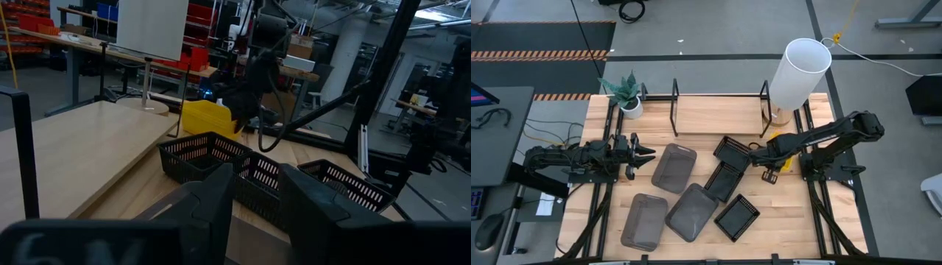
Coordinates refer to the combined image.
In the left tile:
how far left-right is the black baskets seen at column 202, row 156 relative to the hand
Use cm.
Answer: left by 8.9 cm
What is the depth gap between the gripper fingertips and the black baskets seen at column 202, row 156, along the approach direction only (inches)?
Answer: approximately 15.2 in
